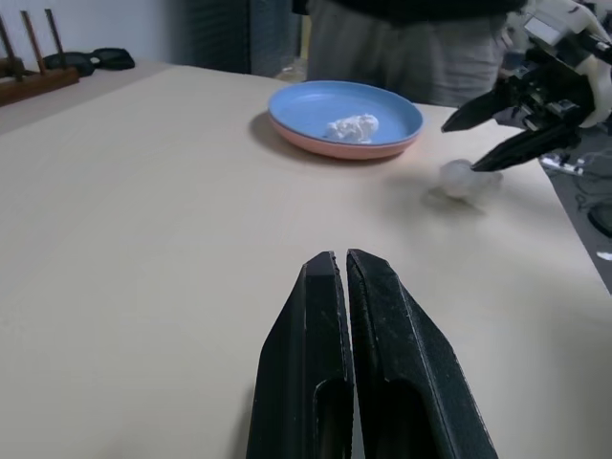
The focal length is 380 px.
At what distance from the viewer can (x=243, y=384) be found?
0.636 ft

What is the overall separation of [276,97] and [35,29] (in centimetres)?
46.8

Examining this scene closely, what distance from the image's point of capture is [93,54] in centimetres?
63.5

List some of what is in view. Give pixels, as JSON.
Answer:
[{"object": "person", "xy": [422, 43]}]

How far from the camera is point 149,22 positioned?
0.873 metres

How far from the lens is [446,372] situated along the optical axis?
2.46 inches

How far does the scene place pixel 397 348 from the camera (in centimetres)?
6.3

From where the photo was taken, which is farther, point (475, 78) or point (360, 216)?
point (475, 78)

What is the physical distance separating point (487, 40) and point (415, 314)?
702 millimetres

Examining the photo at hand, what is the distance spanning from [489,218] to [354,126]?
0.173 m

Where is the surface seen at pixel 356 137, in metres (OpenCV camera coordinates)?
(0.053, -0.105, 0.424)

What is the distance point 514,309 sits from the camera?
0.840ft

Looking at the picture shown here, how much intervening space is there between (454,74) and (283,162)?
16.89 inches

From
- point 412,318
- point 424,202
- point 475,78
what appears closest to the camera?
point 412,318

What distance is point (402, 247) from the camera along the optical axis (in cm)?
30.2

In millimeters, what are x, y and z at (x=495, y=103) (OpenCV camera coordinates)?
(173, -118, 348)

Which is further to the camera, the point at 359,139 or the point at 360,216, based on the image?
the point at 359,139

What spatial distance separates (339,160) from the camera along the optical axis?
16.24 inches
